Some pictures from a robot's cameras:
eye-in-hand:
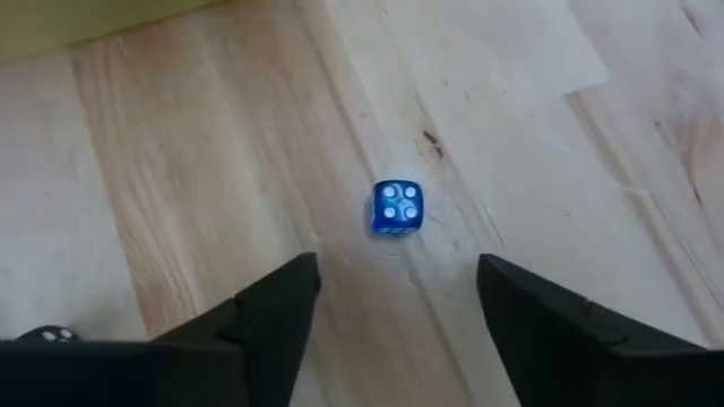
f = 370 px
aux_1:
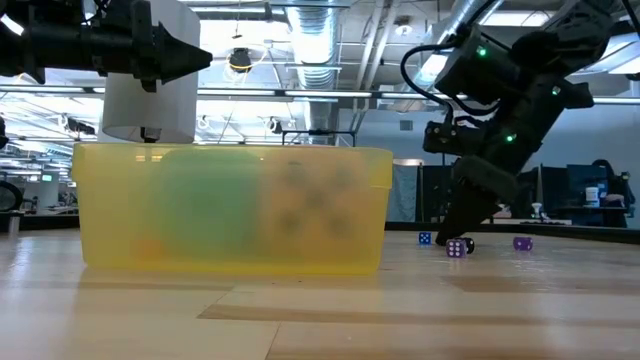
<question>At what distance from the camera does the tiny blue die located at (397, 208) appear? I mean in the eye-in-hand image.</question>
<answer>Depth: 10.4 centimeters.</answer>
